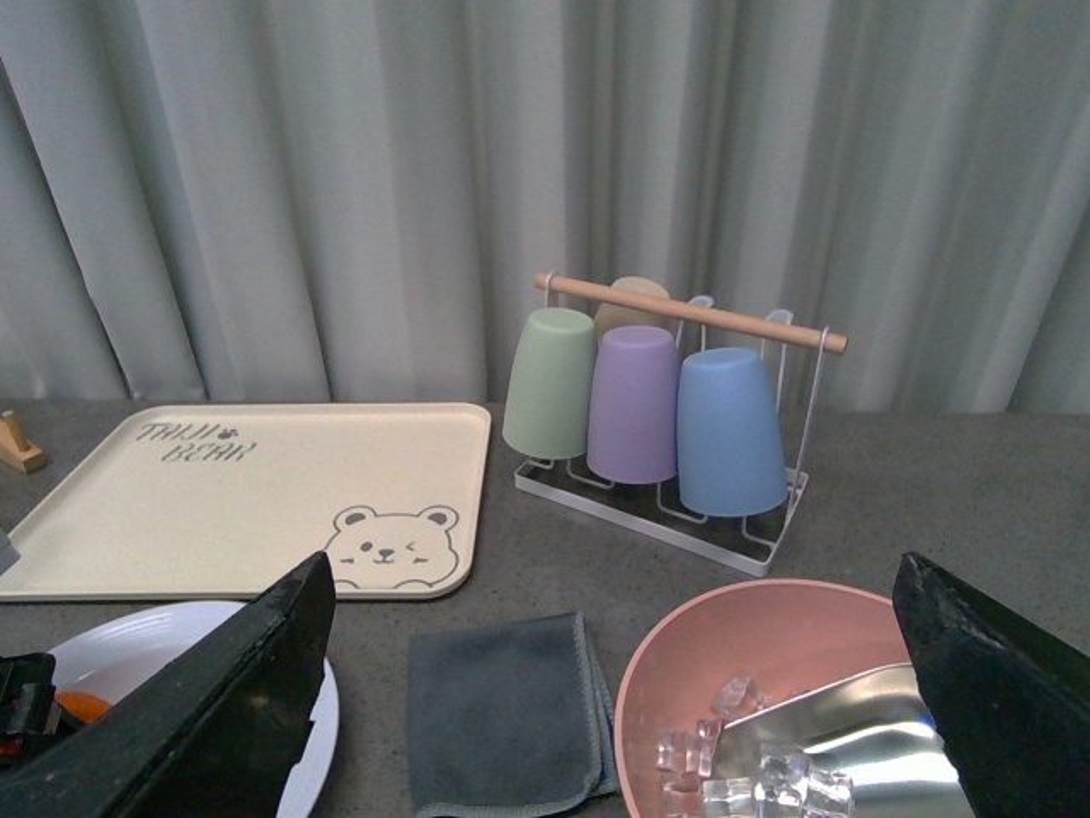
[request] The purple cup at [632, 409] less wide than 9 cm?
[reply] Yes
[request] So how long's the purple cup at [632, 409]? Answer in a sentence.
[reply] A ruler laid along the purple cup at [632, 409] would read about 11.8 cm.
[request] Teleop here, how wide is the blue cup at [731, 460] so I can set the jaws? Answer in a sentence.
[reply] To grasp the blue cup at [731, 460], the gripper must open about 7.0 cm.
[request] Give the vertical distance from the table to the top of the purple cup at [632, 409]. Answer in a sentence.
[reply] The top of the purple cup at [632, 409] is 16.4 cm above the table.
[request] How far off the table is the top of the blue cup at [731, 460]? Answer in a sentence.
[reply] Measured up from the table, the highest point of the blue cup at [731, 460] is at 16.5 cm.
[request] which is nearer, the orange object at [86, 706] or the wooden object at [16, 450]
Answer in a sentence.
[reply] Out of the orange object at [86, 706] and the wooden object at [16, 450], closest to the camera is the orange object.
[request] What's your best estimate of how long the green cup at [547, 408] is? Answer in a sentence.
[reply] Physically, the green cup at [547, 408] is about 12.3 cm in length.
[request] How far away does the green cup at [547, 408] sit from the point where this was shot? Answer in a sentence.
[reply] The estimated depth of the green cup at [547, 408] from the camera is 53.7 cm.
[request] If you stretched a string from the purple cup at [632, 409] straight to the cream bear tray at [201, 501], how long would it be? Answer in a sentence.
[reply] The straight-line distance between the purple cup at [632, 409] and the cream bear tray at [201, 501] is 39.4 cm.
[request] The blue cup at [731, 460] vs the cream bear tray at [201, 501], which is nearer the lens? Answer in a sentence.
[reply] Out of the blue cup at [731, 460] and the cream bear tray at [201, 501], closest to the camera is the blue cup.
